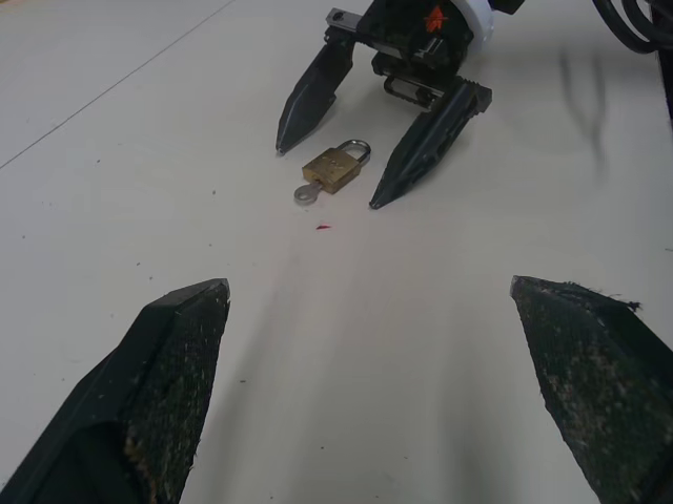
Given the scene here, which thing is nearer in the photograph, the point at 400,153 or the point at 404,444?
the point at 404,444

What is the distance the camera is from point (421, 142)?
0.653 ft

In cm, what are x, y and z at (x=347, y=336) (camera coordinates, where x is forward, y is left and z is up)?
(16.4, -0.4, -3.2)

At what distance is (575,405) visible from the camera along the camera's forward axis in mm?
76

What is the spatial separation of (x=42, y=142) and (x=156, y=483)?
0.297 metres

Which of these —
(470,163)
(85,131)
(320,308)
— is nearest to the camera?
(320,308)

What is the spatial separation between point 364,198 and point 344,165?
0.024 m

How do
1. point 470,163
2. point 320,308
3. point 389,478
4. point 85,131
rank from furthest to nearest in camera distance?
point 85,131, point 470,163, point 320,308, point 389,478

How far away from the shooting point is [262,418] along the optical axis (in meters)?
0.146

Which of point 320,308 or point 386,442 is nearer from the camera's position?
point 386,442

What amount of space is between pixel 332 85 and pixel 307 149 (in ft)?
0.141

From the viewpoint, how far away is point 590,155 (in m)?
0.222

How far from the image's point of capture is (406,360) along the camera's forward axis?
0.506ft

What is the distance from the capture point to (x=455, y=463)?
0.431 ft

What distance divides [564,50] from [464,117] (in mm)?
157

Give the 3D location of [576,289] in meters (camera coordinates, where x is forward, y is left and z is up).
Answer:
(0.084, -0.049, -0.007)

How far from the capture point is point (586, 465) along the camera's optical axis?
74 mm

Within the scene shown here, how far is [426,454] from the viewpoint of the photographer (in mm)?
134

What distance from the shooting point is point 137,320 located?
0.238 feet

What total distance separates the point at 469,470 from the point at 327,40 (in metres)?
0.227

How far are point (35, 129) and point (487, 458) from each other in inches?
13.42

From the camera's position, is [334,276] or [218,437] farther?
[334,276]

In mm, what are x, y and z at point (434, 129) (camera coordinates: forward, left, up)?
(198, -47, 60)
